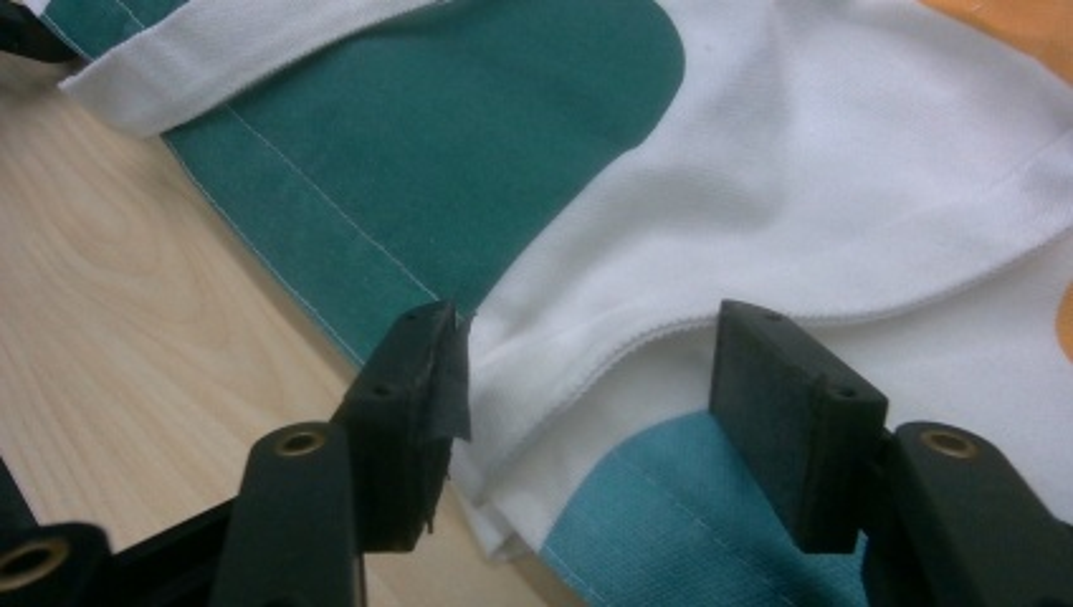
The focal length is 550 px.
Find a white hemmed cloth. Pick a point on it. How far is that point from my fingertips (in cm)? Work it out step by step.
Where the fingertips would meet: at (579, 335), depth: about 11.2 cm
White hemmed cloth: at (838, 190), depth: about 15.9 cm
Forward = object depth - fingertip depth = 15.9 - 11.2 = 4.7 cm
Right of the fingertips: about 7.9 cm
Down from the fingertips: about -3.9 cm
Total distance = sqrt(forward^2 + right^2 + down^2) = sqrt(4.7^2 + 7.9^2 + (-3.9)^2) = 10.0 cm
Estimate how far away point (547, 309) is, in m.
0.144
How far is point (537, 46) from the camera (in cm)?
19.2
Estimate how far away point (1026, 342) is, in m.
0.117
